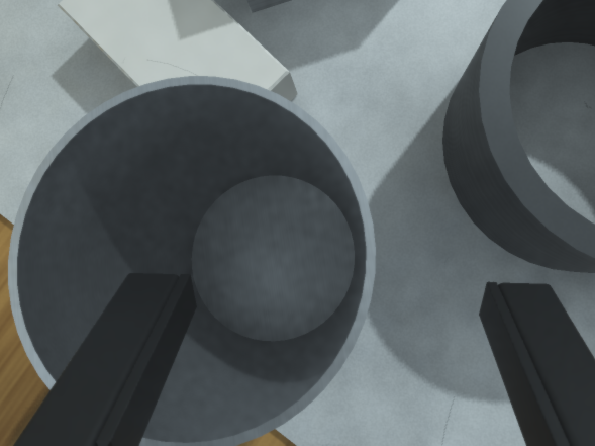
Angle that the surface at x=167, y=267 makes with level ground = 87 degrees
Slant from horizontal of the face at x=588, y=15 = 90 degrees
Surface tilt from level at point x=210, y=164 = 88 degrees
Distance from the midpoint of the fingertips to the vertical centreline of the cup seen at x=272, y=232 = 3 cm
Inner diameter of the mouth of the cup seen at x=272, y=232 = 6 cm
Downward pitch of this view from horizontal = 81 degrees
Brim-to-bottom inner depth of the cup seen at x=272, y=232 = 8 cm
